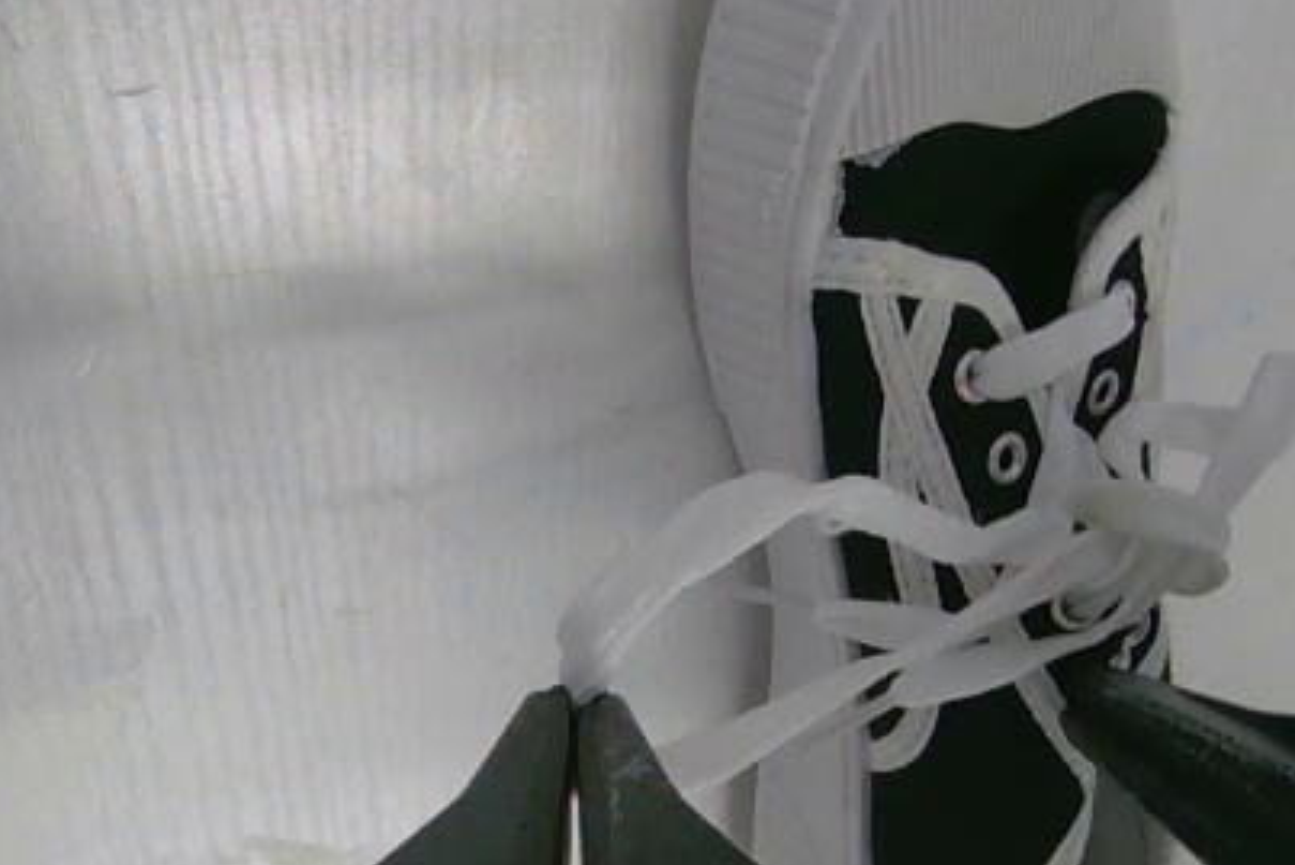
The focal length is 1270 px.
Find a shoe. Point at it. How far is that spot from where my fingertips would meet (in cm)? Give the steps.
Where the fingertips would meet: pixel (575, 722), depth ~ 14.9 cm
Shoe: pixel (939, 72), depth ~ 18.6 cm
Forward = object depth - fingertip depth = 18.6 - 14.9 = 3.7 cm
Right of the fingertips ~ 5.4 cm
Down from the fingertips ~ -9.2 cm
Total distance = sqrt(forward**2 + right**2 + down**2) = sqrt(3.7**2 + 5.4**2 + (-9.2)**2) = 11.3 cm
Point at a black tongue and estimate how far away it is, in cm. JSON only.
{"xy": [1010, 200], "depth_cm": 20.4}
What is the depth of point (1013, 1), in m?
0.189
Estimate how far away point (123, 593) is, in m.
0.198
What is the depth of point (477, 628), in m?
0.235
